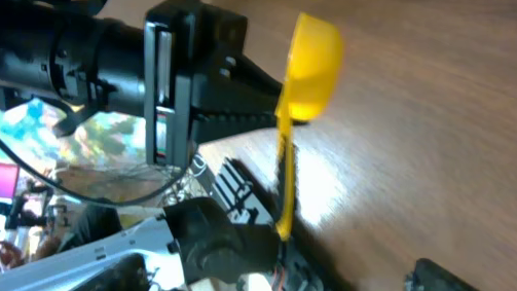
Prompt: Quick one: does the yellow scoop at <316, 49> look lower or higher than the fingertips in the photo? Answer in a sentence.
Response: The yellow scoop at <316, 49> is higher in the photo.

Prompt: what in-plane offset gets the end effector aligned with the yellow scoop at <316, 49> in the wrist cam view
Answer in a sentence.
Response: Move 1.9 cm right and 4.4 cm up.

